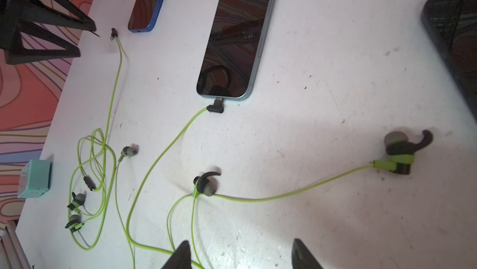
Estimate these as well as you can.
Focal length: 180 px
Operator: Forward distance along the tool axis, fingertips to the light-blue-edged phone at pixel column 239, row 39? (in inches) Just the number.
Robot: 6.4
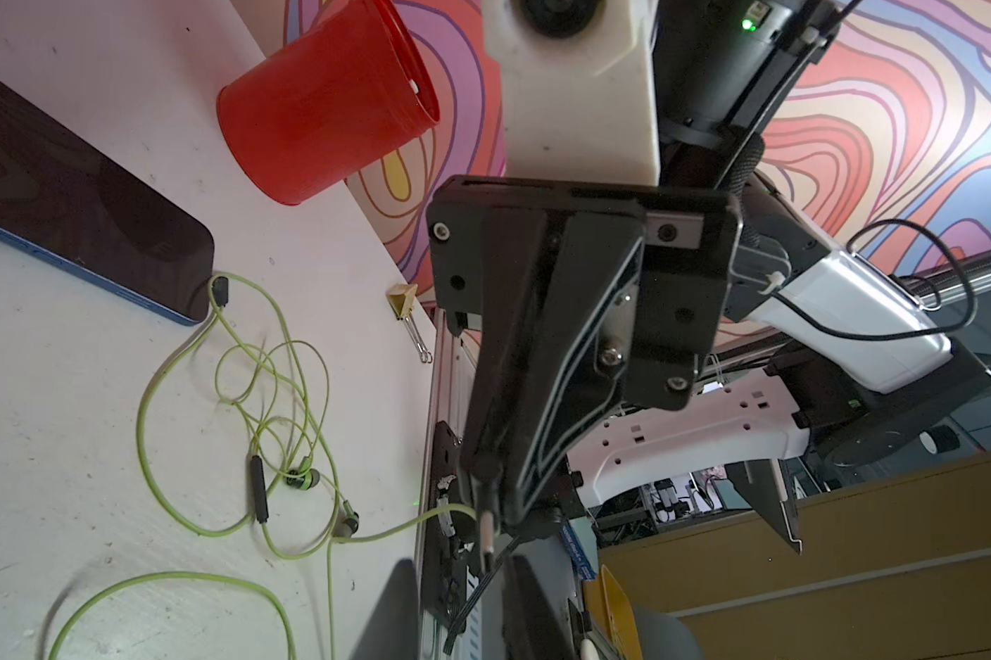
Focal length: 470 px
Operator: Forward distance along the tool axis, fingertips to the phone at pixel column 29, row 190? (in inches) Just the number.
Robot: 6.3
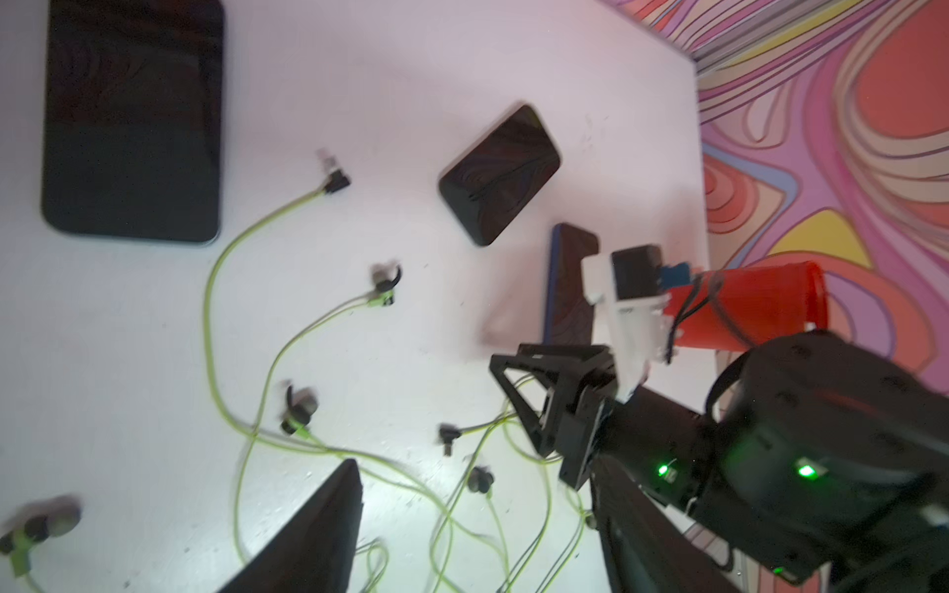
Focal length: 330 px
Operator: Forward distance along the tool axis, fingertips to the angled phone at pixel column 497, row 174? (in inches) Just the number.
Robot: 10.8
